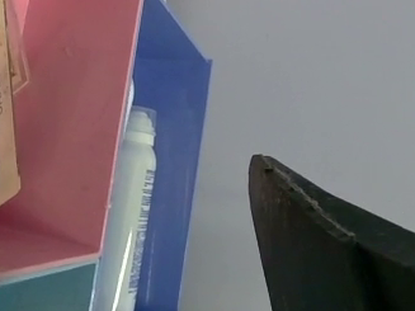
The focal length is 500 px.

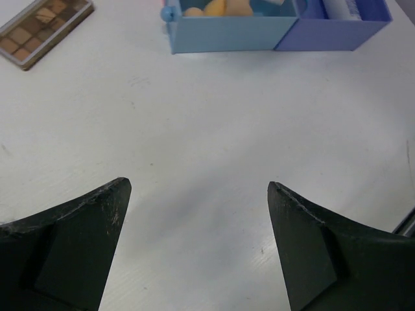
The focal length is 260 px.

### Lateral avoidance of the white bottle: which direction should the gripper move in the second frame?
left

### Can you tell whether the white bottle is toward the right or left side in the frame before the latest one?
left

